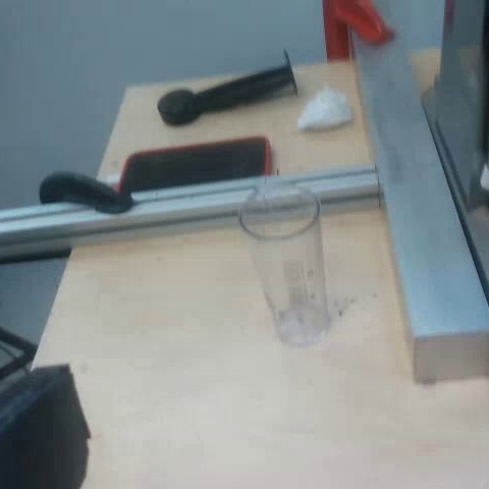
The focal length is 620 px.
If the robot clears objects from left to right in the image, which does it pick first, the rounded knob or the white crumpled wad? The rounded knob.
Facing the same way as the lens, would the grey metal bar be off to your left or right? Right.
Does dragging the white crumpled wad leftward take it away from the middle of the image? No.
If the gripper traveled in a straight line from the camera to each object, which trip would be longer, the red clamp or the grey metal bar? The red clamp.
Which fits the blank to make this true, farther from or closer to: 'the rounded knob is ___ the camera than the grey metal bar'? Farther from.
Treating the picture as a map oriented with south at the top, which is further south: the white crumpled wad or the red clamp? The red clamp.
